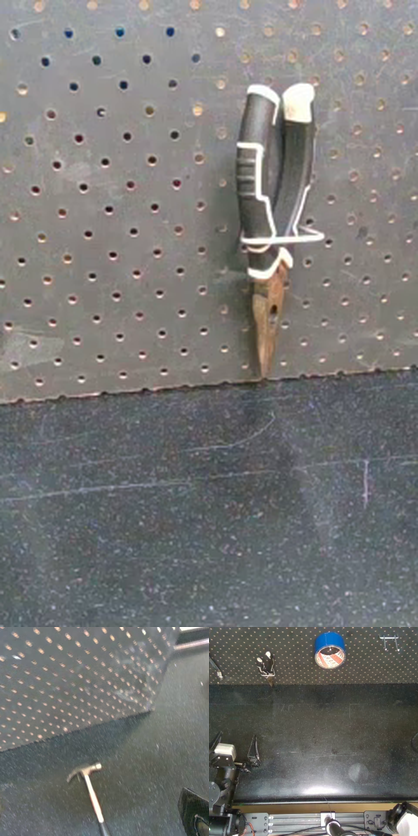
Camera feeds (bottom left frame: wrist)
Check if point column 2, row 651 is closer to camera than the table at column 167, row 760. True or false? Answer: True.
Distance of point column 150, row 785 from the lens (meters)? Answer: 0.355 m.
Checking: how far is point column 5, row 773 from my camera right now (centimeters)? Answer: 33.5 cm.
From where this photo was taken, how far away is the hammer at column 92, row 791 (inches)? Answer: 13.2 in.
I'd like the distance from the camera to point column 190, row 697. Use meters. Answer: 0.481 m.
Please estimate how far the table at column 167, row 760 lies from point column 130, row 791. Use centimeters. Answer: 10.0 cm.
